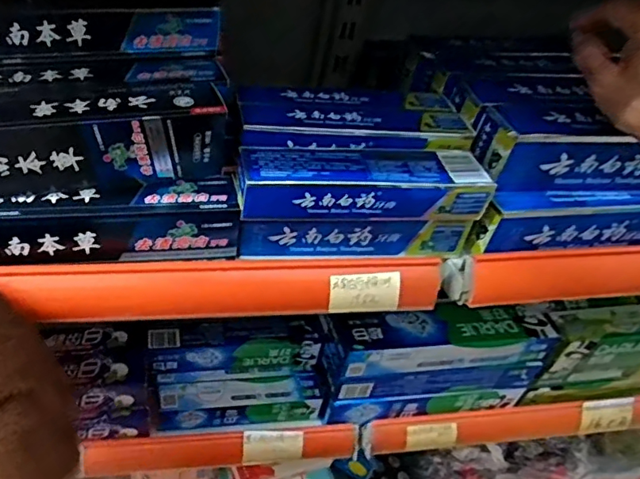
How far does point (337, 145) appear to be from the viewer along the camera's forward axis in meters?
0.416

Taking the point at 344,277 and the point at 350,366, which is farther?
the point at 350,366

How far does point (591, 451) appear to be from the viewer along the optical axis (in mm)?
957

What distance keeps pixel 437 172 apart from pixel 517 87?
126 mm

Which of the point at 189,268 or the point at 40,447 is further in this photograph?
the point at 189,268

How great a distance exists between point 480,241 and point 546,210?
5.4 centimetres

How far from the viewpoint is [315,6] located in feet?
2.088

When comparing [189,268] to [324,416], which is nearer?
[189,268]

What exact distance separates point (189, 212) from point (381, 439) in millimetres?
408

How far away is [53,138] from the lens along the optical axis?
31.7cm

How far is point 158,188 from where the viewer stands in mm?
371

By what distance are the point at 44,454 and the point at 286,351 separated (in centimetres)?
35.0

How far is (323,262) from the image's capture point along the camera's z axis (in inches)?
16.02

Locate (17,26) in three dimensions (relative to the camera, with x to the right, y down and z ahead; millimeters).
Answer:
(-217, -154, 344)

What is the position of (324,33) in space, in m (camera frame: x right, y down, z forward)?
(0.002, -0.253, 0.652)

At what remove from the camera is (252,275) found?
40.0 cm

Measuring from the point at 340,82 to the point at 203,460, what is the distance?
49.0 cm

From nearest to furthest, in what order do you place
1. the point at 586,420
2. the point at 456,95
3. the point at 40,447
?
the point at 40,447
the point at 456,95
the point at 586,420

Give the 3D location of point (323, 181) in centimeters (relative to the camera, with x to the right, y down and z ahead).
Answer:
(0.0, -4.0, 36.7)

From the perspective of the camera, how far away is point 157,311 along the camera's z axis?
0.392m

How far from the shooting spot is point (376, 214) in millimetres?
404

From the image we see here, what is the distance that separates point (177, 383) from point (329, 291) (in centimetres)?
27.0

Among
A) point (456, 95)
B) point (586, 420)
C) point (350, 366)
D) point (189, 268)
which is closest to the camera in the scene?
point (189, 268)
